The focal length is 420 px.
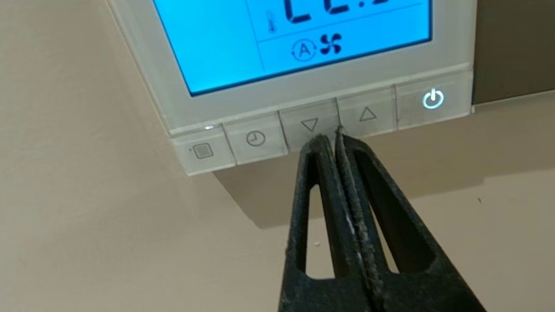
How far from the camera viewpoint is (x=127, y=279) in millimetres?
176

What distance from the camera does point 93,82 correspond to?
12.5cm

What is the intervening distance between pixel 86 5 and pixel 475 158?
13.5cm

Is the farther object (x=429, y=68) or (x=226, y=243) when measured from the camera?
(x=226, y=243)

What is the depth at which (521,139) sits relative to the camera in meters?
0.147

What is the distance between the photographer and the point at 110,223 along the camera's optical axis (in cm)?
15.7

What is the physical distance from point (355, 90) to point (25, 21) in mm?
91

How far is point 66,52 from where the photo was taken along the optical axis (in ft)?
0.393

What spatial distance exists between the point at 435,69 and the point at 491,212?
8.5 centimetres

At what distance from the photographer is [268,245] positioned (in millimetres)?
168

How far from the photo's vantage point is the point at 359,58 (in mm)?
108

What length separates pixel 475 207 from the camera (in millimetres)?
164

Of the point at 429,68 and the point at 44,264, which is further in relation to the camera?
the point at 44,264

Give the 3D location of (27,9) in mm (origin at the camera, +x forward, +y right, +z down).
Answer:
(113, -67, -39)

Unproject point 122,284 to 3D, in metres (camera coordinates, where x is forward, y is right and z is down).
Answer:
(0.178, -0.067, 0.055)

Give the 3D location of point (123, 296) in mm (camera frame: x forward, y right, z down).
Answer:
(182, -68, 62)

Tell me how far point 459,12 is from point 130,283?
0.159 meters

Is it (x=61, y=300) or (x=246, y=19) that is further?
(x=61, y=300)

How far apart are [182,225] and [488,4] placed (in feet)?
0.404

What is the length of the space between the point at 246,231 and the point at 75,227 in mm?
65

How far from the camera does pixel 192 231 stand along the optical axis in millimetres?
162
